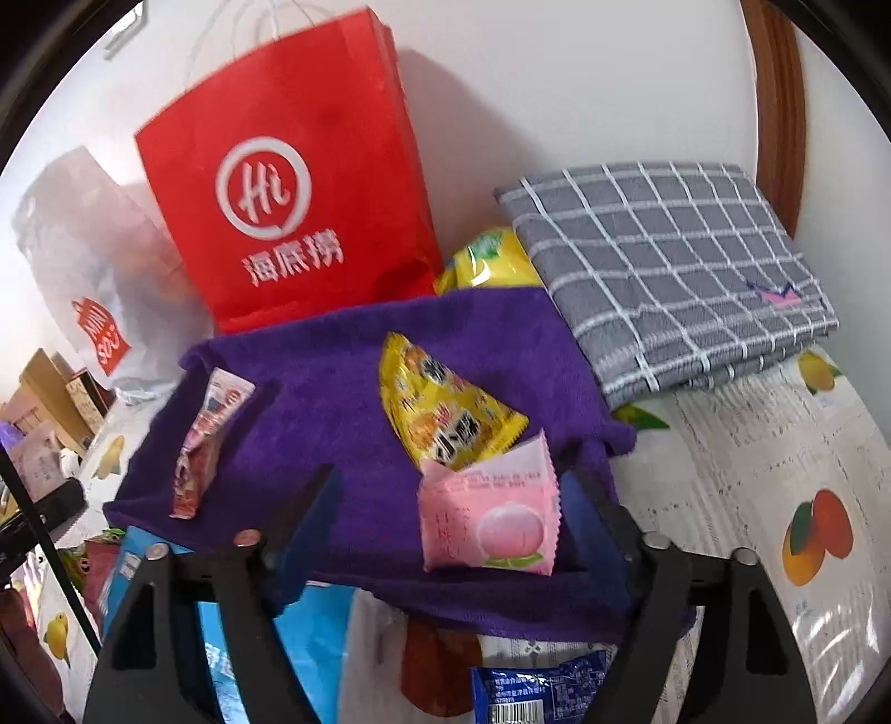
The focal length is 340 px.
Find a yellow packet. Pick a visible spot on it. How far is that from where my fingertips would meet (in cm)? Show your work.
Where the fingertips would meet: pixel (455, 474), depth ≈ 12.9 cm
Yellow packet: pixel (444, 418), depth ≈ 17.0 cm
Forward = object depth - fingertip depth = 17.0 - 12.9 = 4.1 cm
Right of the fingertips ≈ -0.5 cm
Down from the fingertips ≈ -1.7 cm
Straight-line distance = √(forward² + right² + down²) = √(4.1² + (-0.5)² + (-1.7)²) = 4.5 cm
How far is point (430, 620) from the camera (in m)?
0.122
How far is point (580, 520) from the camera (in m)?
0.090
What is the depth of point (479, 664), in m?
0.110
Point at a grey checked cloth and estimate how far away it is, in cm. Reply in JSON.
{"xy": [663, 265], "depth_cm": 23.2}
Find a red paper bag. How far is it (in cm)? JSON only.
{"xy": [283, 172], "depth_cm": 19.6}
